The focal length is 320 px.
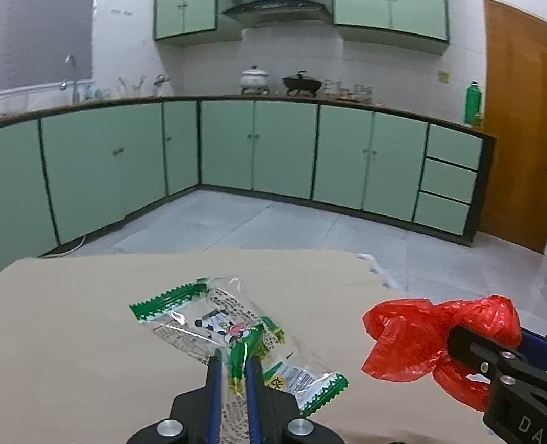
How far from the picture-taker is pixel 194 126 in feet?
7.735

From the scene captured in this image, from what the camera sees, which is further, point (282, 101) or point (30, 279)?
point (282, 101)

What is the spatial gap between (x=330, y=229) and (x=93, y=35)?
217.3cm

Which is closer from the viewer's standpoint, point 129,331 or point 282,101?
point 129,331

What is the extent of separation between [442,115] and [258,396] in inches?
104.23

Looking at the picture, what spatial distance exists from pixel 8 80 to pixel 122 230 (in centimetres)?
125.2

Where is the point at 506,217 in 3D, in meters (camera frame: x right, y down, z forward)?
(1.936, -0.146, 2.151)

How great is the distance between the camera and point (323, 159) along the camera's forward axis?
2140mm

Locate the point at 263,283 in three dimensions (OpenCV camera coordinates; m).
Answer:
(-0.012, 0.071, 0.366)

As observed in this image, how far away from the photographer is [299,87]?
224.3 centimetres

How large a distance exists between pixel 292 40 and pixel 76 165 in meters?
1.974

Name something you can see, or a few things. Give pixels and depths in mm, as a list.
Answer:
- wrapper (233, 345): 145 mm
- counter (49, 372): 204 mm

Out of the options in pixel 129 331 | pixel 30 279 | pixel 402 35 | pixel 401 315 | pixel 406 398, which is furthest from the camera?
pixel 402 35

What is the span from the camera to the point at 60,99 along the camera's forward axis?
1600 millimetres

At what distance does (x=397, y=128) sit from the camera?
188.5 centimetres

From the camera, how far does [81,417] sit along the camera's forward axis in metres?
0.171

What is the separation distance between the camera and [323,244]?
1.707 metres

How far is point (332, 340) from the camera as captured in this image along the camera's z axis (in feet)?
0.921
